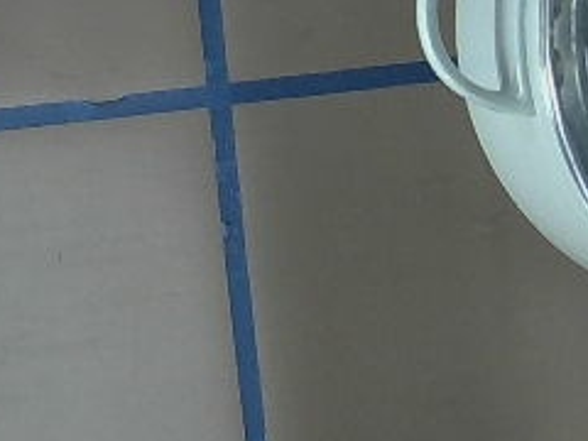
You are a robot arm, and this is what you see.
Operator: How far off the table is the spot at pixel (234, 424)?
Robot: 0.0 cm
